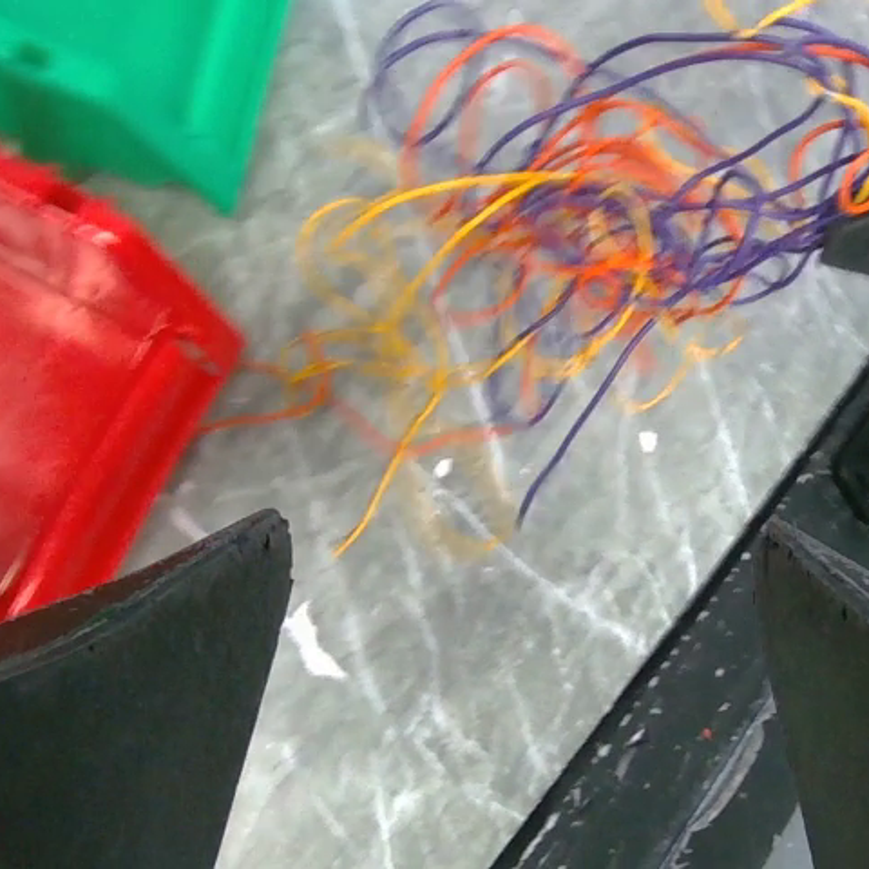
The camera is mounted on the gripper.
**how far ahead of the gripper tips is the red plastic bin @ 15,352 along its axis
Use mm.**
97

**Must the end effector translate rightward to align with the red plastic bin @ 15,352?**
No.

**How deep is the green plastic bin @ 122,82 relative to the fingertips, in the gripper's pointing direction in mm?**
120

**How far do I shift left or right to line up with the green plastic bin @ 122,82 in mm? Positive means right.**
-109

